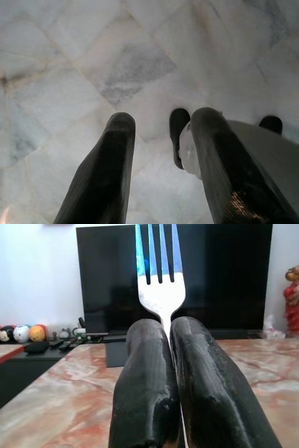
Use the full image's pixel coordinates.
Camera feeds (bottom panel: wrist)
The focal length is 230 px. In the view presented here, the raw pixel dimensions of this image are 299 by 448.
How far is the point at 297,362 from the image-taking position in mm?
597

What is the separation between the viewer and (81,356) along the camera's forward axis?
723 mm

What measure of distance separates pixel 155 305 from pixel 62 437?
31.9cm

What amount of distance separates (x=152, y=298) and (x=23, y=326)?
5.337ft

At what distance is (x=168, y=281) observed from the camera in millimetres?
112

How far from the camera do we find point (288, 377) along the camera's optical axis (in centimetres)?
51.1

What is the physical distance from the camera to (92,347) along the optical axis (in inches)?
32.52

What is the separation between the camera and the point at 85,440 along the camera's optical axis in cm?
33.3

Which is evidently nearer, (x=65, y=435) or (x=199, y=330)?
(x=199, y=330)

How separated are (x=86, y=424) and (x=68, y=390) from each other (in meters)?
0.142

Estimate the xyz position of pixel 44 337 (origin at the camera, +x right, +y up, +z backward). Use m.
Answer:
(-0.705, -0.005, -1.516)

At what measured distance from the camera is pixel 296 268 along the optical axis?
130.6cm

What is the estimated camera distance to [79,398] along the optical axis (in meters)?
0.458

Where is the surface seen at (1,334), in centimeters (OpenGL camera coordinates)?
(-97.5, 1.0, -148.1)

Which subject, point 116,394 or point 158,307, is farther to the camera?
point 158,307

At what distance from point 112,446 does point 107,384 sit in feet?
1.532

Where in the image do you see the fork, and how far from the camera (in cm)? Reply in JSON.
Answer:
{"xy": [161, 291], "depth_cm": 11.3}

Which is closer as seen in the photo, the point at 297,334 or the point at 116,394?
the point at 116,394
